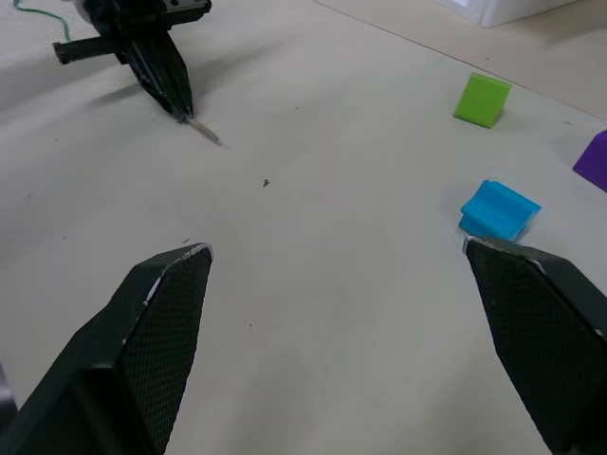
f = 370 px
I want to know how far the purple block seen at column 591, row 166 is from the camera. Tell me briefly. That's 234 mm.
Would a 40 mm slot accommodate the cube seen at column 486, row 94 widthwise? Yes.
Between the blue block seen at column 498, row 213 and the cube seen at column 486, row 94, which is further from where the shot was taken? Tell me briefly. It would be the cube.
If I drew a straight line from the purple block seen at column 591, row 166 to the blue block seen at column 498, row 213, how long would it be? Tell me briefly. I'd say 94 mm.
